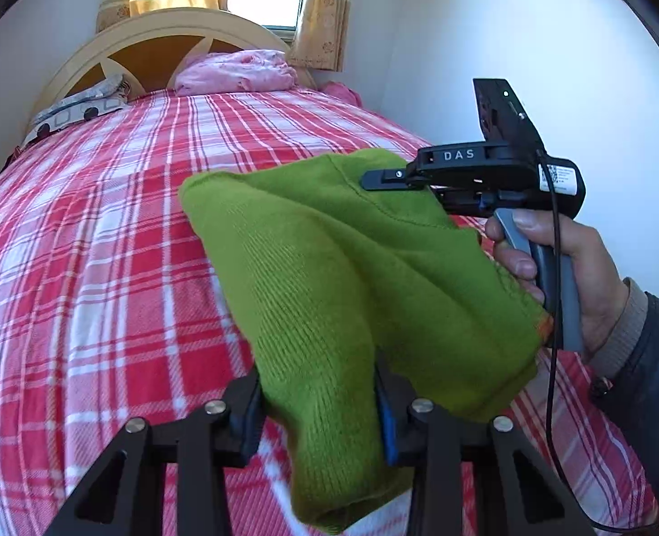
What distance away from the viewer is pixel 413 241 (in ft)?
0.652

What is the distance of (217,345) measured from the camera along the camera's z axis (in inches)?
6.98

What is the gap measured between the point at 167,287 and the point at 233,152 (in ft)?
1.003

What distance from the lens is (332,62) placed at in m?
1.375

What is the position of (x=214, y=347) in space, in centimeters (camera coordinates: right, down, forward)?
(-8.0, 5.5, 17.6)

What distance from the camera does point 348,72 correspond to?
157.2 cm

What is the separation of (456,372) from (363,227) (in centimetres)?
12.3

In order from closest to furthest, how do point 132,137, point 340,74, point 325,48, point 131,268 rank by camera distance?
point 131,268
point 132,137
point 325,48
point 340,74

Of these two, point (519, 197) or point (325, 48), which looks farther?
point (325, 48)

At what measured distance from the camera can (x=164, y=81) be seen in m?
1.072

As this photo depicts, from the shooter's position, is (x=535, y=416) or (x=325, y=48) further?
(x=325, y=48)

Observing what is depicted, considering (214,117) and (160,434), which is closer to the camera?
(160,434)

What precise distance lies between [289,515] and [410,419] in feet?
0.336

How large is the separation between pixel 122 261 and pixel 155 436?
223 mm

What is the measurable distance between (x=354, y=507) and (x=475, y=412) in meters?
0.106

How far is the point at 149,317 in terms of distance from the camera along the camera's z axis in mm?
182

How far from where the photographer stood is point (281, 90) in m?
1.063

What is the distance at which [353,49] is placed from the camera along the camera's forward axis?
57.54 inches

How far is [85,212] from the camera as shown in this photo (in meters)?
0.259

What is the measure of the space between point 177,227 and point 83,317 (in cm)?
14.1

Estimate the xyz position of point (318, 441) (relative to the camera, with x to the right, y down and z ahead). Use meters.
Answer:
(-0.003, 0.055, 0.075)

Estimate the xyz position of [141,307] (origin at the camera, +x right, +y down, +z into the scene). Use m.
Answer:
(-0.154, 0.030, 0.187)

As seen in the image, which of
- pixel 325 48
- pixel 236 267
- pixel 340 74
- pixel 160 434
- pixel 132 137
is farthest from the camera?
pixel 340 74
